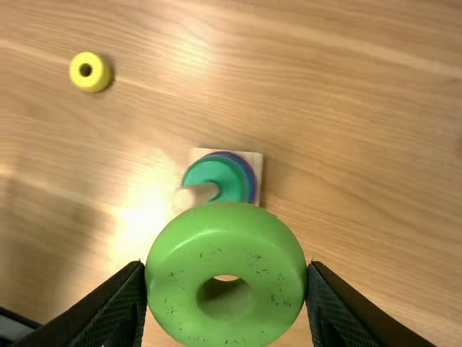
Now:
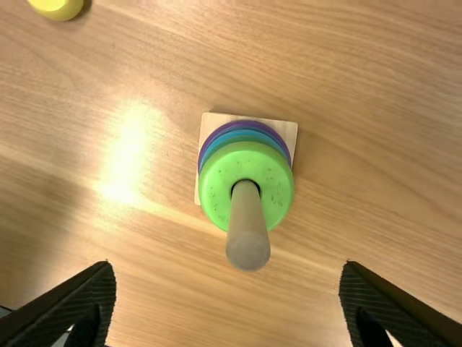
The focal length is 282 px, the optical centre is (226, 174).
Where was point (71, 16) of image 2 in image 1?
[100, 89]
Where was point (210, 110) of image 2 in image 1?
[197, 146]
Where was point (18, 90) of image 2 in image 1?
[60, 141]
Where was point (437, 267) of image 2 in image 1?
[399, 269]
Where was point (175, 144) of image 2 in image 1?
[172, 173]
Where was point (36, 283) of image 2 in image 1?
[61, 297]
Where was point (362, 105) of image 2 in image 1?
[312, 136]
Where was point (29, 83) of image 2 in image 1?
[68, 136]
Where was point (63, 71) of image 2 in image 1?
[92, 125]
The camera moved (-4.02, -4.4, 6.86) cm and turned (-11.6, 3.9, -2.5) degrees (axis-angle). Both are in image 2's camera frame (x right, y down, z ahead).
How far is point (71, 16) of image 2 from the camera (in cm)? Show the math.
Match in image 1: (100, 89)
Lens distortion: small
Without the rotation = (100, 89) rotated by (11.6, -3.9, 2.5) degrees = (69, 10)
Shift in y = 10 - 16 = -6 px, too small to triangulate
Estimated depth ~ 24.0 cm
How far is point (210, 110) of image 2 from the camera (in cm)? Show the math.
Match in image 1: (197, 146)
Lens distortion: small
Without the rotation = (197, 146) rotated by (11.6, -3.9, 2.5) degrees = (178, 84)
Shift in x = 178 - 210 = -32 px
Pixels from centre = 178 - 226 = -48 px
Depth = (focal length * move right - pixels from centre * move ahead) / shift = (282 * (-4.02) - (-48) * 6.86) / (-32) = (-1133.64 - (-329.28)) / (-32) = -804.36 / (-32) = 25.1 cm
